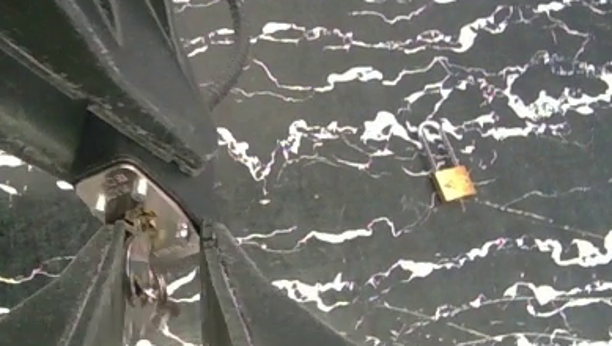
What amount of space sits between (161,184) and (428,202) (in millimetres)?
487

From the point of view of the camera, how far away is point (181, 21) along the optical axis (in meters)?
0.595

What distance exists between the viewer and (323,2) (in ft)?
2.133

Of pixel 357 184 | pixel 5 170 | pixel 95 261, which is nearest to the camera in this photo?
pixel 95 261

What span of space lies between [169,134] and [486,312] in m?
0.495

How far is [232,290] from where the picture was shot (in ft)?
0.383

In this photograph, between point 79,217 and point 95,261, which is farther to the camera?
point 79,217

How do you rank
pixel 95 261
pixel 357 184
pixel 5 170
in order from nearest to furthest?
pixel 95 261 < pixel 5 170 < pixel 357 184

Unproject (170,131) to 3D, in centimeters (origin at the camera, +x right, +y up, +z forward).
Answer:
(-2.7, 0.8, 13.3)

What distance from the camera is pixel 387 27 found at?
66.2cm

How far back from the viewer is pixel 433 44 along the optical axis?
671 millimetres

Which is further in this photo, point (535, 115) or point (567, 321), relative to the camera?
point (535, 115)

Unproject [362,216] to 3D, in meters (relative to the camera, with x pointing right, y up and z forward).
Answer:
(0.043, -0.035, 0.581)

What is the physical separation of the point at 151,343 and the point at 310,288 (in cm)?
13.1

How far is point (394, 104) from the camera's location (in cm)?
63.2

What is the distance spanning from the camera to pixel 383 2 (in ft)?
2.202

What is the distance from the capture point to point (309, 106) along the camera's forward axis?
1.981 ft

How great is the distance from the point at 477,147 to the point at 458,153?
20mm

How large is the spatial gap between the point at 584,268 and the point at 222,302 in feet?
1.882

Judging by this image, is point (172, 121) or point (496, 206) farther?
point (496, 206)

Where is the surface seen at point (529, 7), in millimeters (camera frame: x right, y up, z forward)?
(216, 166, 725)

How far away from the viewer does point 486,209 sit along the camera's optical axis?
0.621 metres

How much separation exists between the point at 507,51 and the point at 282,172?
0.267 m
